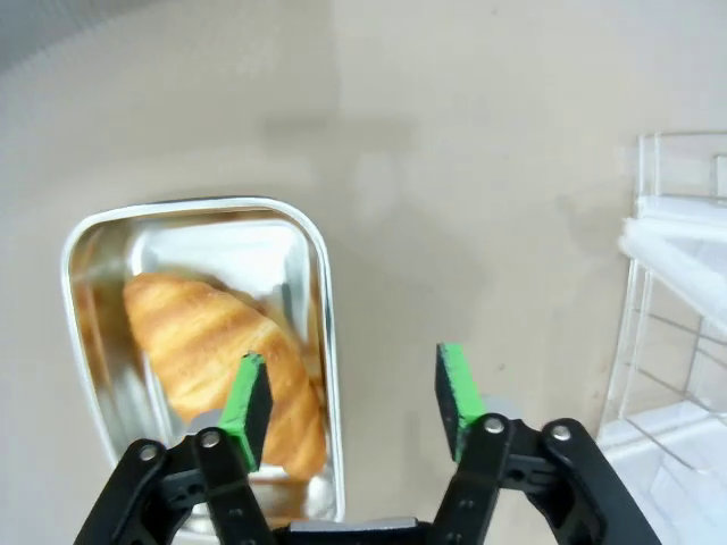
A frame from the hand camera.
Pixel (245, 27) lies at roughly 7in from the camera.
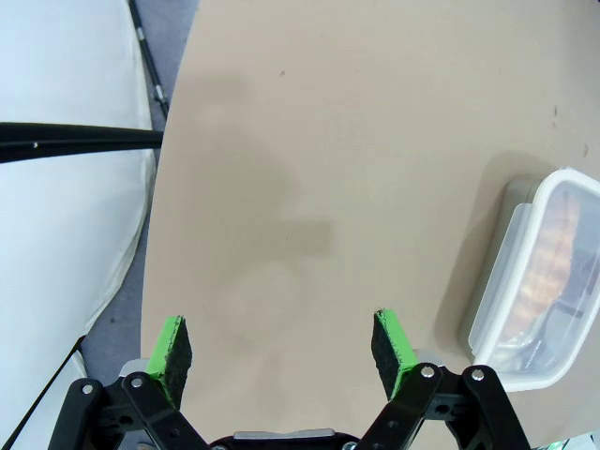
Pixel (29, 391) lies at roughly 30in from the camera.
